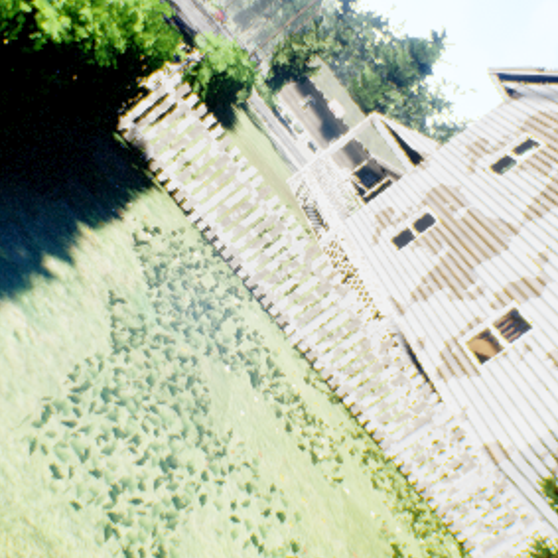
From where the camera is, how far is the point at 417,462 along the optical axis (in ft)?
35.2

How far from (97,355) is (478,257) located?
13093 millimetres

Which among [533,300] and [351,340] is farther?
[533,300]

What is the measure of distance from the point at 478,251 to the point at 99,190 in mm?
11684

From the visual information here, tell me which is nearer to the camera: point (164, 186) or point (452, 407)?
point (164, 186)

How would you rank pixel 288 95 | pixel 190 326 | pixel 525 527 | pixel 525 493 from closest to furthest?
pixel 190 326
pixel 525 527
pixel 525 493
pixel 288 95

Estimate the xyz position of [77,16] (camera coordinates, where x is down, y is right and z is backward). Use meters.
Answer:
(-1.67, -1.28, -3.80)

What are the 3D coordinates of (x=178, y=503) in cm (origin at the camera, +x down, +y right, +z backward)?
(157, -73, -467)

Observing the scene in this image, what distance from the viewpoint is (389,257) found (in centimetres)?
1843

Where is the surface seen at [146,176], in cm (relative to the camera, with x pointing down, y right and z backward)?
(-155, -197, -917)

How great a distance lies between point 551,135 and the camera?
57.2 ft

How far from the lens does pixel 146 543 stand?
164 inches

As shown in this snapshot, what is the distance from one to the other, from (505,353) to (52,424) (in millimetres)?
11832

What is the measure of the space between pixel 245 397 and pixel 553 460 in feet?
27.7

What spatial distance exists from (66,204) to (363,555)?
4914 millimetres

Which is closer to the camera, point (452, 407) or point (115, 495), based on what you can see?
point (115, 495)

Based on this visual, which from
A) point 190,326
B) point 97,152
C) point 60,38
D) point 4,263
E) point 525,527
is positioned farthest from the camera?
point 525,527

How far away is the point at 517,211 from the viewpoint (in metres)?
16.4

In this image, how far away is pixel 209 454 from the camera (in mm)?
5488

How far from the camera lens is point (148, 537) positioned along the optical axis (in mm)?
4227

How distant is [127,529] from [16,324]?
1.53m

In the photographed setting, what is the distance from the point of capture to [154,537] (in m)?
4.28

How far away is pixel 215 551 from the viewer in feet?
15.7
